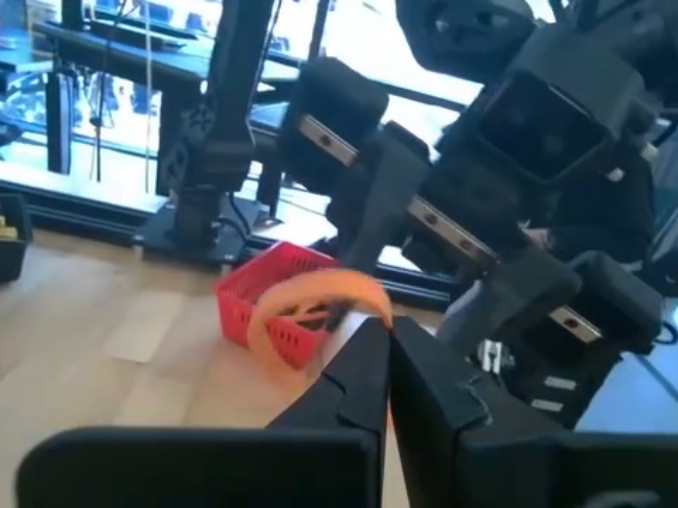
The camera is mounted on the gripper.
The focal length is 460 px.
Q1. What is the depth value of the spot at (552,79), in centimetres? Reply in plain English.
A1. From the lens, the spot at (552,79) is about 16.3 centimetres away.

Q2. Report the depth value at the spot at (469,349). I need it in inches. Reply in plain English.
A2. The camera sees the spot at (469,349) at a depth of 6.8 inches.

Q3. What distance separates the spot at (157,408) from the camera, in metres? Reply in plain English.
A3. The distance from the camera to the spot at (157,408) is 0.360 metres.

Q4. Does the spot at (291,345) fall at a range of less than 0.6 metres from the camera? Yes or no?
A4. yes

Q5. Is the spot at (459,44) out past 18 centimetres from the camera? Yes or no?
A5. yes

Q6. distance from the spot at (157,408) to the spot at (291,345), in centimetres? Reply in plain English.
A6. From the spot at (157,408) to the spot at (291,345) it is 12.3 centimetres.

